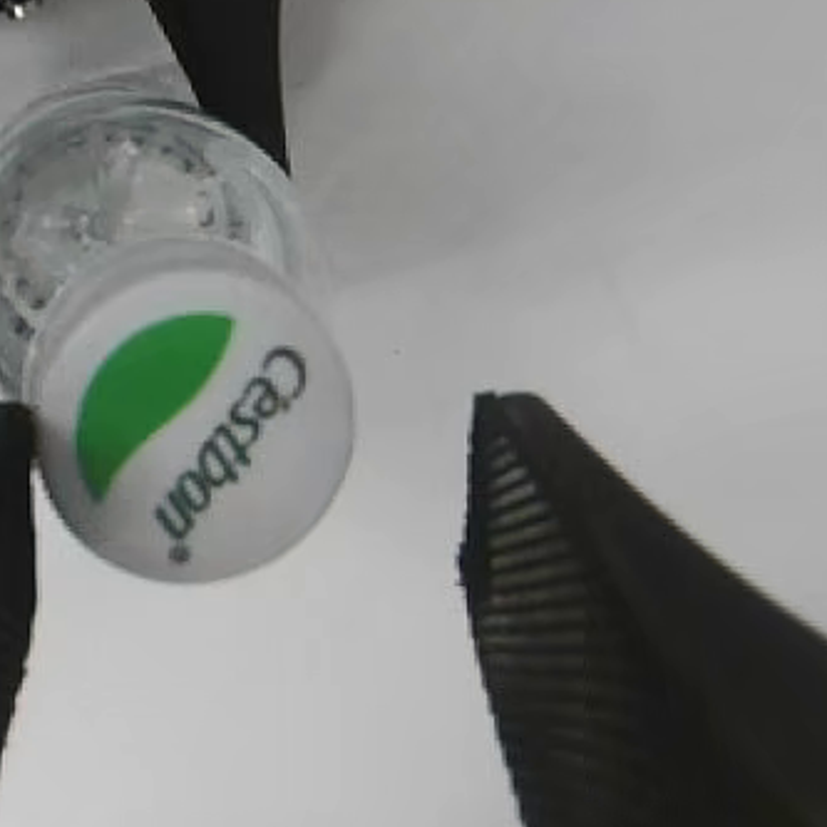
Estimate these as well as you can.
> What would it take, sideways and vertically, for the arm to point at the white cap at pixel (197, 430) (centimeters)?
Left: 0.6 centimetres, up: 1.0 centimetres
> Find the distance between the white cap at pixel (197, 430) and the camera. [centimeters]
11.2 centimetres
